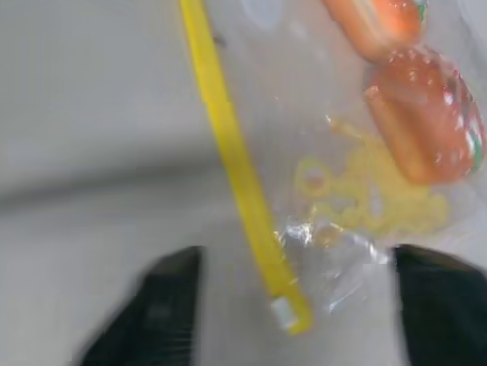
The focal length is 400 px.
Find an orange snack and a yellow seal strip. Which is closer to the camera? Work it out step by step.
Orange snack: pixel (423, 109), depth ≈ 21.5 cm
Yellow seal strip: pixel (280, 278), depth ≈ 15.4 cm
Comparison: 15.4 < 21.5
Answer: yellow seal strip
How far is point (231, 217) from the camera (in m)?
0.16
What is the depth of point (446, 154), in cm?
21.5
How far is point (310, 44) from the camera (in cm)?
21.7
